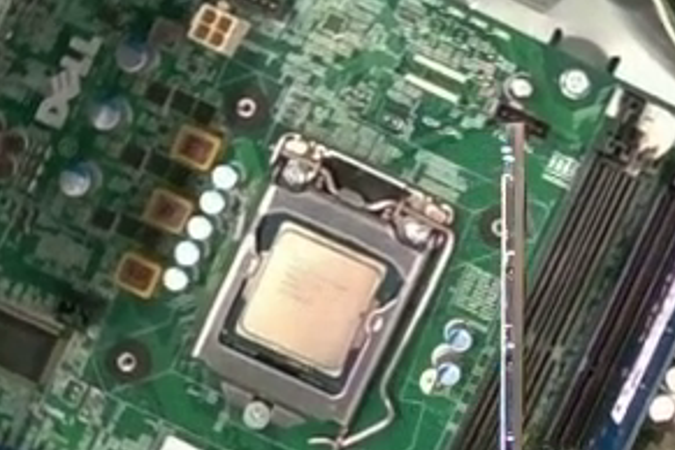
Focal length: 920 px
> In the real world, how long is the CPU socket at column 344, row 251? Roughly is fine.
~7 cm
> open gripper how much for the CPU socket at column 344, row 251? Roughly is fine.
~5 cm
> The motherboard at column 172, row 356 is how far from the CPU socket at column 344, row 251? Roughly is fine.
~6 cm
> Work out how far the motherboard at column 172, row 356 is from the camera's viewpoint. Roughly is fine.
~25 cm
